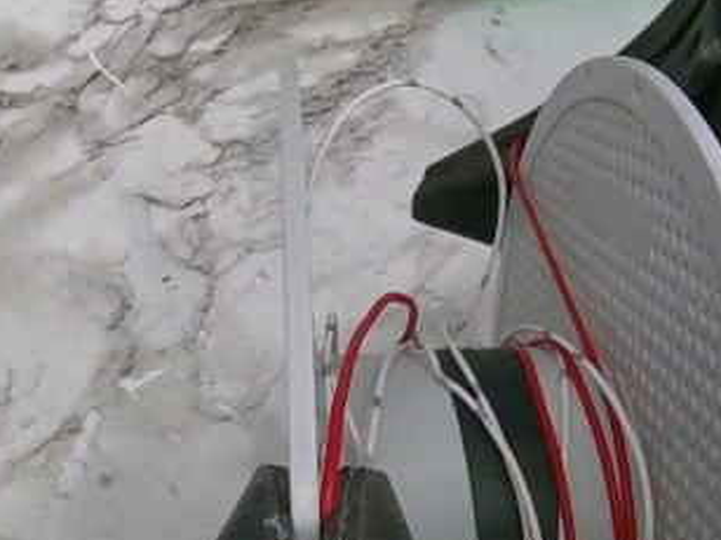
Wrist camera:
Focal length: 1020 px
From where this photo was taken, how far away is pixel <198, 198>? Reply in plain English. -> Pixel <198, 198> appears at a camera distance of 43.0 cm.
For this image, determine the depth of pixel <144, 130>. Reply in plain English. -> The distance between the lens and pixel <144, 130> is 43.3 cm.
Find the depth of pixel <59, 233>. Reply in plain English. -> The estimated depth of pixel <59, 233> from the camera is 41.0 cm.
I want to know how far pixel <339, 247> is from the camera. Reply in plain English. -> The distance between the lens and pixel <339, 247> is 44.0 cm.
